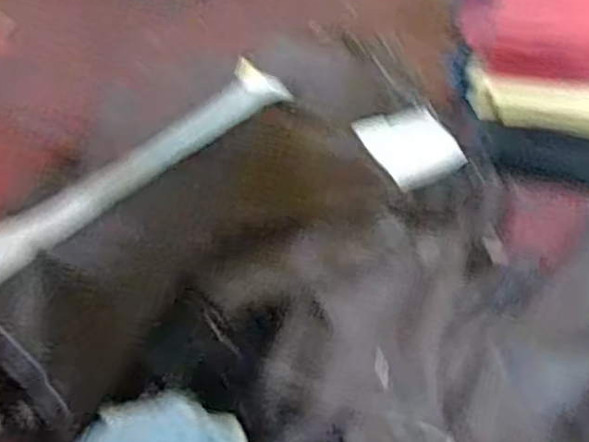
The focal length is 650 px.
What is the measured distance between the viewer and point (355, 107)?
31.96 inches

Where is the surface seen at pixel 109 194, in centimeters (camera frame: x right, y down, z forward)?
(-20.8, -3.4, 80.9)

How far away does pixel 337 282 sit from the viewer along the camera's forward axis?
66.1 cm

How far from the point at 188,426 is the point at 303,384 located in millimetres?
173

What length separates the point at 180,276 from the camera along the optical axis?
0.627 m

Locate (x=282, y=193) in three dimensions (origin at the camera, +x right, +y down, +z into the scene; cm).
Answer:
(-0.9, -2.9, 66.5)

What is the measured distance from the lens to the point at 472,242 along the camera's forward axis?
716 mm

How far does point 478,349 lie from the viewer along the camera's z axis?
2.126 feet

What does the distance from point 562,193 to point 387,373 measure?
314 mm

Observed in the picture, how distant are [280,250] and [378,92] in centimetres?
29.7

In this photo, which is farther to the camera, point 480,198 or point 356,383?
point 480,198

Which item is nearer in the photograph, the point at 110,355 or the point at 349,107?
the point at 110,355

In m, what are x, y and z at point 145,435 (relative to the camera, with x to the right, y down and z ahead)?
(-0.092, 0.137, 0.468)

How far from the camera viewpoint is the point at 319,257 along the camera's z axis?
662mm

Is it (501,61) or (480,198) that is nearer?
(501,61)

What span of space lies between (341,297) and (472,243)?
0.161 meters

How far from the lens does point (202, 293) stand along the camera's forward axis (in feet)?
2.018

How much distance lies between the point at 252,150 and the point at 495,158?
0.322 meters

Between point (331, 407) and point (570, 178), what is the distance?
1.321 feet

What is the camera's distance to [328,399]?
0.631m

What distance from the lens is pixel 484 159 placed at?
0.801 meters
